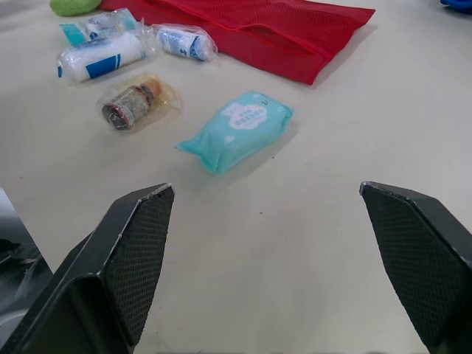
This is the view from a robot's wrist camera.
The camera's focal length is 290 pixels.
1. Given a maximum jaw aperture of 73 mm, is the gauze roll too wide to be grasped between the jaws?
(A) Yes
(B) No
B
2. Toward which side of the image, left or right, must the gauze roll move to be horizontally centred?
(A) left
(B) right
B
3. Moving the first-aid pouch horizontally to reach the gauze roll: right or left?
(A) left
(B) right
A
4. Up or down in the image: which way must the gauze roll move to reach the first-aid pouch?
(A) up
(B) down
B
